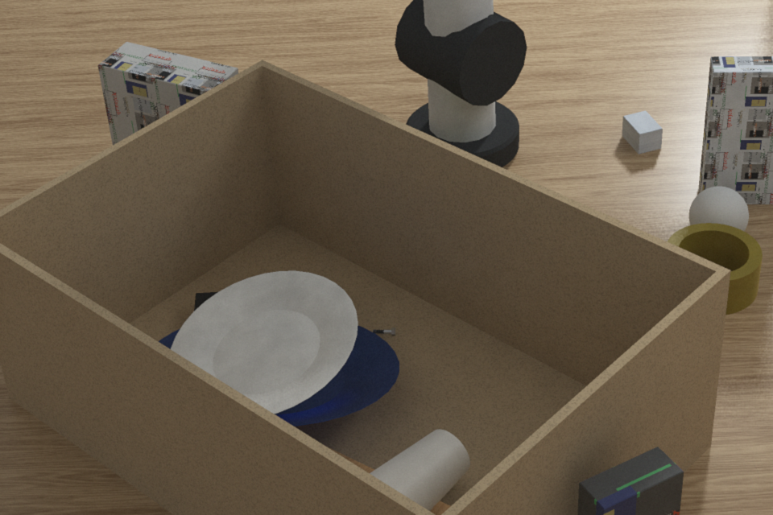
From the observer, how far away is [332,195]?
1746mm

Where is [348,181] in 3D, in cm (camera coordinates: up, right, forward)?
(8.3, -4.2, 171.2)

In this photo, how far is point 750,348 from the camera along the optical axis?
1642mm

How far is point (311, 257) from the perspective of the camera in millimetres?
1796

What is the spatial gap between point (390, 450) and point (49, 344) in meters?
0.347

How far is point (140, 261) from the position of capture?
1.692 metres

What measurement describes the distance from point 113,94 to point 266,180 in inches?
7.79

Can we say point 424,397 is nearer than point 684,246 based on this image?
Yes

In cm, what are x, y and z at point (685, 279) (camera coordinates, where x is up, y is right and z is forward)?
(-2.0, 27.3, 142.8)

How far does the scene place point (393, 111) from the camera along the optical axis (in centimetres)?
203.8

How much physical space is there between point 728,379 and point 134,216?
64.3 cm

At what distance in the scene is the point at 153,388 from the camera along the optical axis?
4.551 feet

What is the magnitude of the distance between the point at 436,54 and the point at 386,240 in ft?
0.833

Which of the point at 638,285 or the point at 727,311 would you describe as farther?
the point at 727,311

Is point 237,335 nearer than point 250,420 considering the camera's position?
No

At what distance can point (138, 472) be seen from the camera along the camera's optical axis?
59.07 inches

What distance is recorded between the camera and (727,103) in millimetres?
1757
